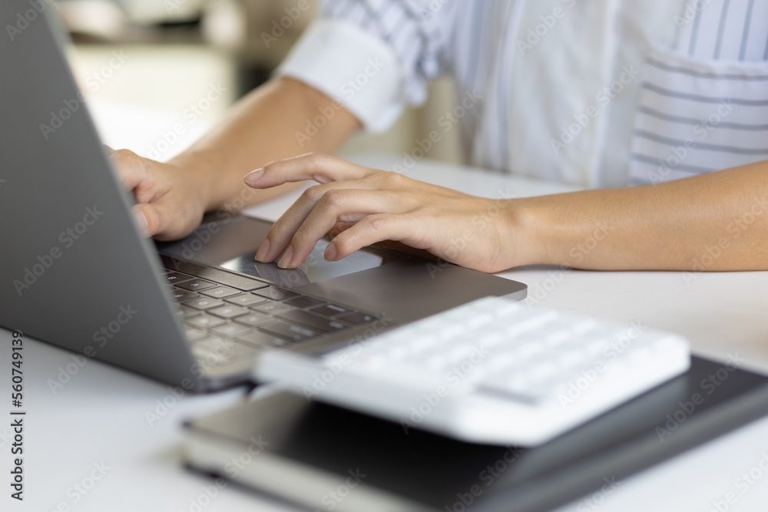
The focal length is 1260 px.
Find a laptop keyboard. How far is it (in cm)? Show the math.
Location: (251, 316)
Edge pixels: (177, 312), (374, 319)
Span in the image = √((374 - 177)² + (319 - 312)²) = 197 px
True span ≈ 11.0 cm
Distance = focal length × true span / span in the image = 1260 × 11.0 / 197 = 70.4 cm
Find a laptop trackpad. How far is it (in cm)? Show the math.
Location: (245, 243)
Edge pixels: (157, 243), (404, 259)
Span in the image = √((404 - 157)² + (259 - 243)²) = 248 px
True span ≈ 16.8 cm
Distance = focal length × true span / span in the image = 1260 × 16.8 / 248 = 85.4 cm
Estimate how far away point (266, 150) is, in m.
1.17
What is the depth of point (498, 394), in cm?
57.0
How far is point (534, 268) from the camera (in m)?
0.88
